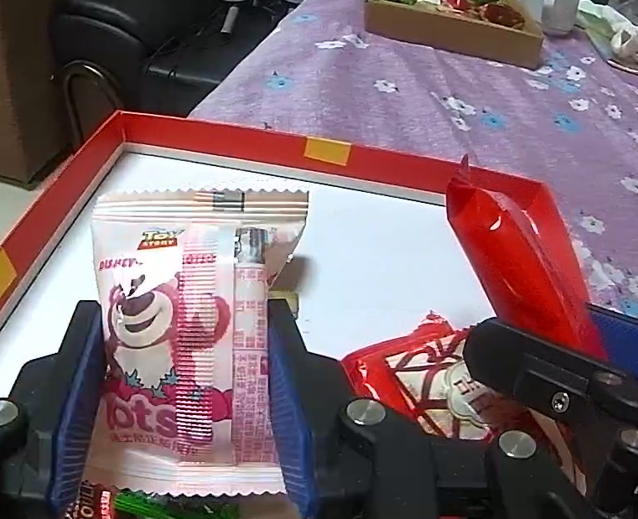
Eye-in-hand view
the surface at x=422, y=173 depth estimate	28.4 centimeters
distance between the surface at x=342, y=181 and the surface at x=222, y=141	7.2 centimeters
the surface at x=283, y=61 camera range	40.7 centimeters
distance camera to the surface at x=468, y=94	42.6 centimeters
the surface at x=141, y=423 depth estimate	10.7 centimeters
